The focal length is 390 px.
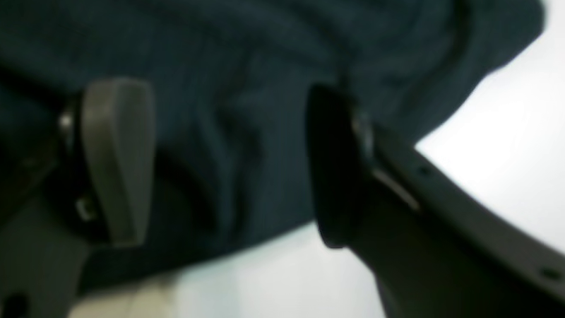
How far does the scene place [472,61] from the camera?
17.6 cm

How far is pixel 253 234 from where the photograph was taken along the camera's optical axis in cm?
14.8

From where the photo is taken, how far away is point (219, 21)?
15.5cm

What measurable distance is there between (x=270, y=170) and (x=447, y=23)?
0.350 feet

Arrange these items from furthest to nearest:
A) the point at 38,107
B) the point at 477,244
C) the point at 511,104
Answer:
the point at 511,104
the point at 38,107
the point at 477,244

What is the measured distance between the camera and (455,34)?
7.08 inches

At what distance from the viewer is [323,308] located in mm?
157

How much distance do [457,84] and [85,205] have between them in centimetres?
15.5

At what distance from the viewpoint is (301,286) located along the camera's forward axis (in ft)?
0.512

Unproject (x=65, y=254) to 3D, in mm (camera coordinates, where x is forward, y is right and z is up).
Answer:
(77, -46, -20)

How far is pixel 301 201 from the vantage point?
150mm

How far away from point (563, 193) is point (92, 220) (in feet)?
0.620

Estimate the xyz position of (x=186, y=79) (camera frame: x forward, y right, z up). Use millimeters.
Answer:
(148, -38, 31)

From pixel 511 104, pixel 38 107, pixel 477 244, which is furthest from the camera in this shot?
pixel 511 104

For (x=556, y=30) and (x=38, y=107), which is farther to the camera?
(x=556, y=30)

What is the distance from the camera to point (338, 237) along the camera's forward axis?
9.4 centimetres

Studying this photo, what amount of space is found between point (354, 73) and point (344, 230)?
9.4 centimetres

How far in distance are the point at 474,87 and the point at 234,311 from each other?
137 mm

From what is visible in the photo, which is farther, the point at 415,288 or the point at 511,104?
the point at 511,104

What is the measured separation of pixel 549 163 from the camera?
0.183 m

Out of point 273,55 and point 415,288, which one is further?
point 273,55

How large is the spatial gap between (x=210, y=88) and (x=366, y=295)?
0.103 metres

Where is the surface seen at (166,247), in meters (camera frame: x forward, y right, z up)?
(0.141, -0.043, -0.033)
